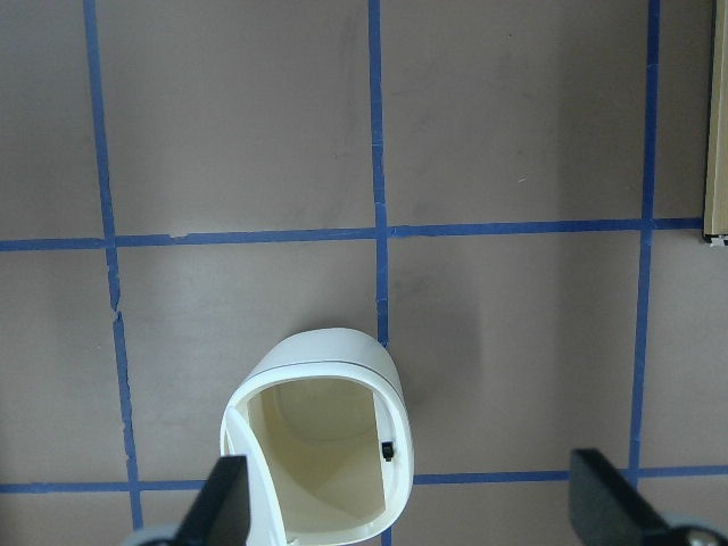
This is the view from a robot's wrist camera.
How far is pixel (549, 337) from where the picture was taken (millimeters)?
479 millimeters
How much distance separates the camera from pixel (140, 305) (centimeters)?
47.8 centimeters
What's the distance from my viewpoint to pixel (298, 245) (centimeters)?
46.8 centimeters
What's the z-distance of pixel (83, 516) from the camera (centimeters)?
51.1 centimeters
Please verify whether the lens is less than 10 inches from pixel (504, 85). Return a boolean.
false
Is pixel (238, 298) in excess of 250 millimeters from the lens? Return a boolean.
true
